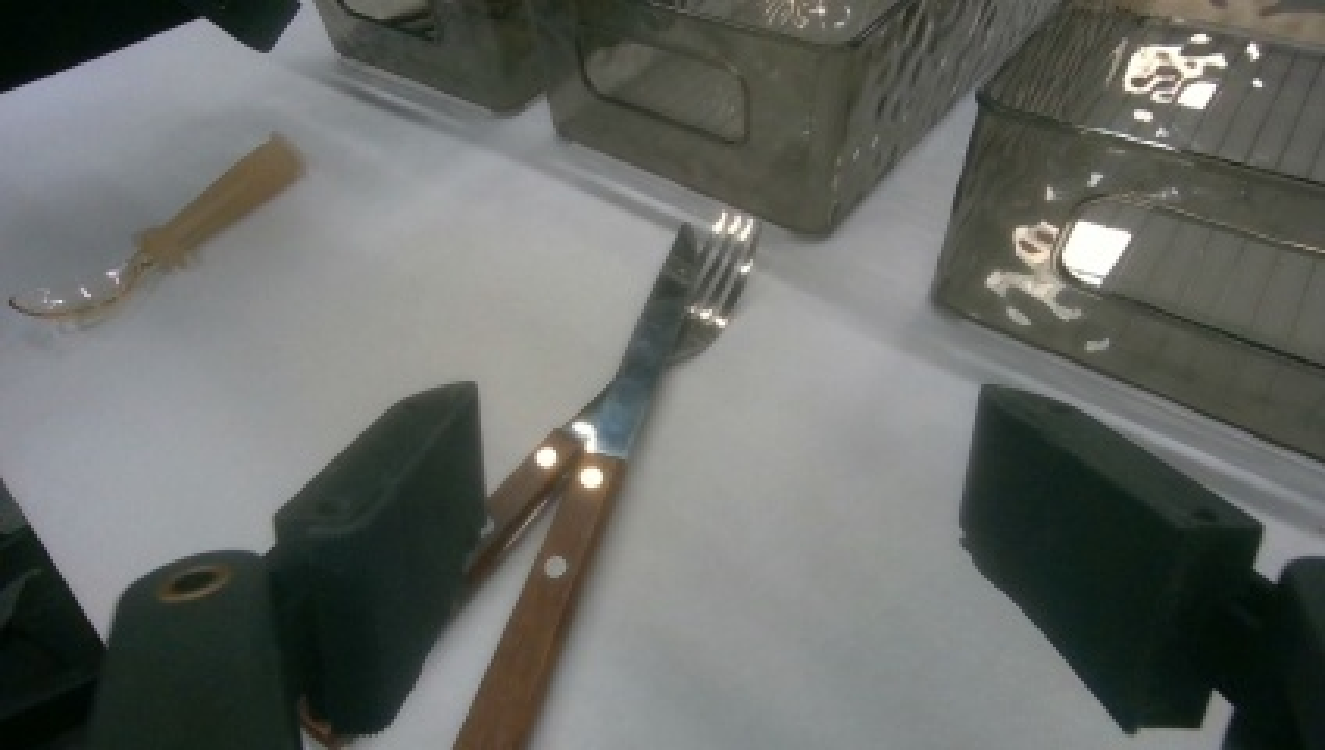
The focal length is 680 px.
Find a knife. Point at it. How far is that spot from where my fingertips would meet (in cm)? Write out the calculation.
Where the fingertips would meet: at (715, 415), depth ≈ 11.2 cm
Knife: at (507, 701), depth ≈ 15.7 cm
Forward = object depth - fingertip depth = 15.7 - 11.2 = 4.5 cm
Right of the fingertips ≈ -4.4 cm
Down from the fingertips ≈ 6.9 cm
Distance = sqrt(forward^2 + right^2 + down^2) = sqrt(4.5^2 + (-4.4)^2 + 6.9^2) = 9.3 cm
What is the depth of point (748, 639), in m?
0.17
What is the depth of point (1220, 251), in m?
0.24
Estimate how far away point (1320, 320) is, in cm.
21.5
